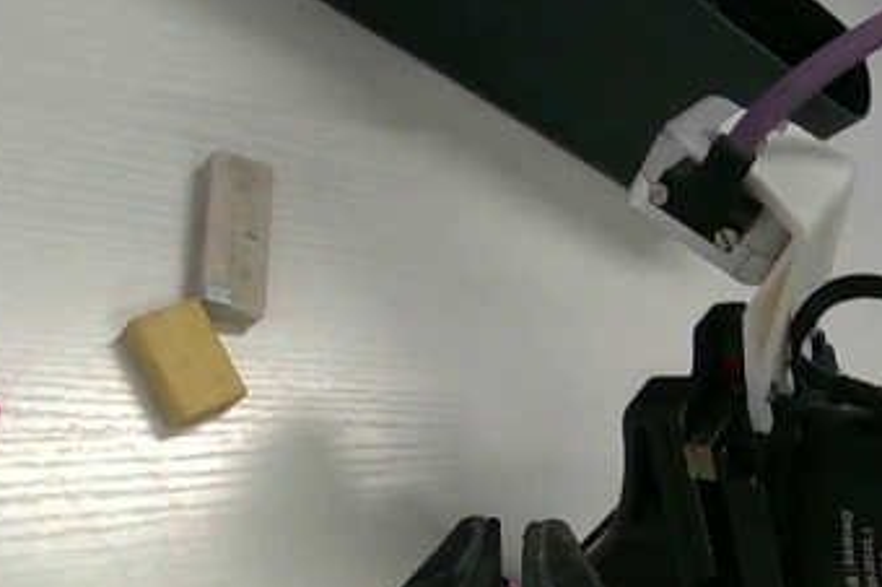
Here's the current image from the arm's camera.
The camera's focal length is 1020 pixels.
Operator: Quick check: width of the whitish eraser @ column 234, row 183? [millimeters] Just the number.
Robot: 19
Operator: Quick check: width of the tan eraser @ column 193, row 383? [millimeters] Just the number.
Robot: 23
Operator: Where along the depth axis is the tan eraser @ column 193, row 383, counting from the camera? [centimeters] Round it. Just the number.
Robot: 28
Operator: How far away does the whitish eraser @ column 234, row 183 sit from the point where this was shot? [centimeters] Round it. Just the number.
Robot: 31
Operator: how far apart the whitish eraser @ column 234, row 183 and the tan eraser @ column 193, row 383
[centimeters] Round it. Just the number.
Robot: 7
